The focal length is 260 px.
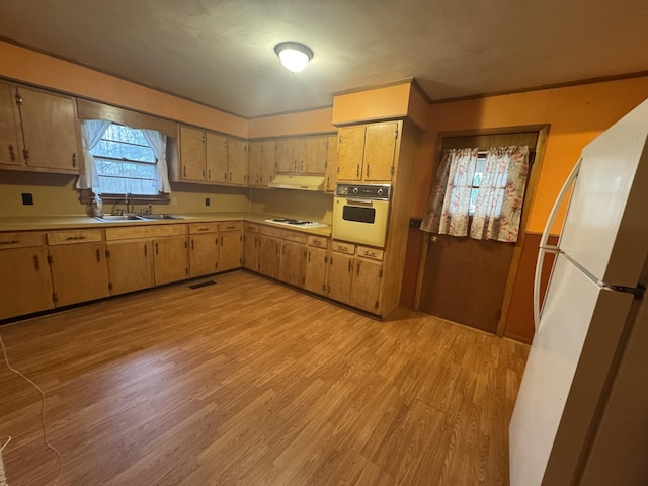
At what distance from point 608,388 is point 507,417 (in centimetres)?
139

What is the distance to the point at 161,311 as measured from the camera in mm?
2945

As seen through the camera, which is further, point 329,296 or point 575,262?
point 329,296

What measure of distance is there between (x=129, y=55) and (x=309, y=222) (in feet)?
9.26

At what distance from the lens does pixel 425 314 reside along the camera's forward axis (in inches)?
132

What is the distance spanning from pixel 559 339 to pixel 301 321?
2.32 meters

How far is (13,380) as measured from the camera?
1.82 meters

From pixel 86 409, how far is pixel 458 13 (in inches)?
135

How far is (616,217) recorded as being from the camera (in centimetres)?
73

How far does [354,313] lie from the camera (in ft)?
10.7

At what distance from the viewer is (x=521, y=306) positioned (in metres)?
2.75

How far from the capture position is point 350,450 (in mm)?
1515

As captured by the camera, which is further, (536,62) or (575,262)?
(536,62)

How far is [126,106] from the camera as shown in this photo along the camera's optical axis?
318 cm

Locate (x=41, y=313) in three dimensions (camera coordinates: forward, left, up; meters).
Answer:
(2.66, 2.90, -0.72)

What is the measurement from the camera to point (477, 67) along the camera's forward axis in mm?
2258

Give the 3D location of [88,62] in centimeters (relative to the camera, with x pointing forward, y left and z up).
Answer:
(274, 249, 191)

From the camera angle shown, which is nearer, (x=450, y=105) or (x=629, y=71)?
(x=629, y=71)

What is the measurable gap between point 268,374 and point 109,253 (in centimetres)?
243

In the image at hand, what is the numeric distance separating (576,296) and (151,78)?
167 inches

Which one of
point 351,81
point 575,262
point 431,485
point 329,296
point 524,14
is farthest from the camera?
point 329,296

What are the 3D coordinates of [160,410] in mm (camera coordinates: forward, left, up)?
(1676, 1056, -1083)

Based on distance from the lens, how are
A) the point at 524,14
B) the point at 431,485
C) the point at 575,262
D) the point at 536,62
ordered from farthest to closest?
the point at 536,62
the point at 524,14
the point at 431,485
the point at 575,262
